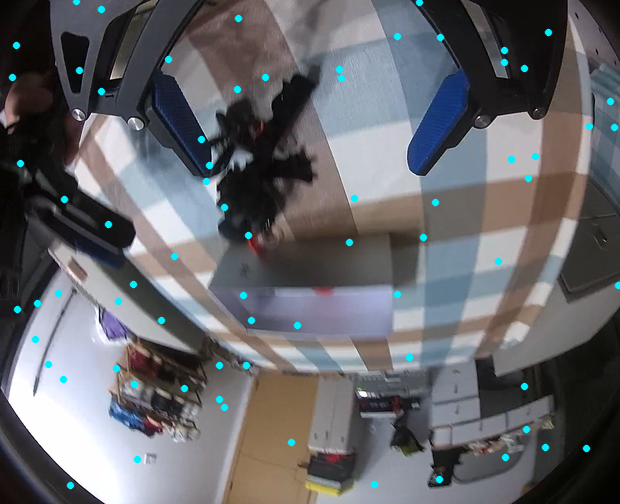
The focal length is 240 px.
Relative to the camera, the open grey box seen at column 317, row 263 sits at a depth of 20.8 centimetres.
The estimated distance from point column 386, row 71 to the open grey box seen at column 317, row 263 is 16.3 centimetres.
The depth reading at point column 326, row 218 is 22.0 centimetres.
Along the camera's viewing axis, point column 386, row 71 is 12.4 centimetres out.
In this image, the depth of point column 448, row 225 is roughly 19.9 centimetres.
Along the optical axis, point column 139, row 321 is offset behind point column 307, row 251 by 25.5 centimetres.
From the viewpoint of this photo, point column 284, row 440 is 161.5 centimetres away.
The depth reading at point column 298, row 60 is 12.9 centimetres.
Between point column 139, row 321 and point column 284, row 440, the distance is 202.3 centimetres.
